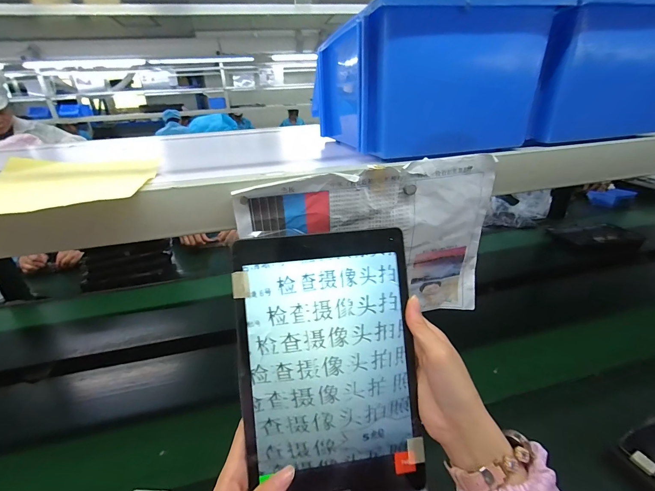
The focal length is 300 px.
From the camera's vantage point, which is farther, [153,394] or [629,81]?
[153,394]

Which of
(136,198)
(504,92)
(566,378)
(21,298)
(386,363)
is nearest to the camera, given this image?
(136,198)

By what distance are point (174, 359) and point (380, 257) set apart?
1.997ft

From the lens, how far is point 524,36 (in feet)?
1.009

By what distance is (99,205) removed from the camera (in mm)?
257

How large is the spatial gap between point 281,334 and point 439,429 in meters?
0.163

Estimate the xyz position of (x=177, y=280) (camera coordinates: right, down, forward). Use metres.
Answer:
(-0.531, 0.122, 1.055)

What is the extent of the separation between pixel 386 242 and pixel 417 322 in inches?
3.18

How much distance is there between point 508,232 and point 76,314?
1.664 metres

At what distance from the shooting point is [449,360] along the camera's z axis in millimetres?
266

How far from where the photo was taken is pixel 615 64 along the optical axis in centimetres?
33.3

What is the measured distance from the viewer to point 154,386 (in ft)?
2.020

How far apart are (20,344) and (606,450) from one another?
50.53 inches

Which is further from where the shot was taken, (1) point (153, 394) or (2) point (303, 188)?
(1) point (153, 394)

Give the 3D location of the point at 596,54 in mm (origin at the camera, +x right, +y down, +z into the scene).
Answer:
(284, -202, 323)

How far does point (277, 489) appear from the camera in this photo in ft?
0.822

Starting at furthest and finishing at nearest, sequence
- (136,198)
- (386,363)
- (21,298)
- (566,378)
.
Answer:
(21,298) → (566,378) → (386,363) → (136,198)

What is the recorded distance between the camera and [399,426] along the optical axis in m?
0.296

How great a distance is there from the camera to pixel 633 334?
0.775m

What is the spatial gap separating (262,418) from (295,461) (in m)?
0.049

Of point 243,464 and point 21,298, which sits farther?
point 21,298

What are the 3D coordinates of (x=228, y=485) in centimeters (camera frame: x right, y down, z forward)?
(-8.4, 20.3, 25.9)

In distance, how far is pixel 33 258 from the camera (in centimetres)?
99.3
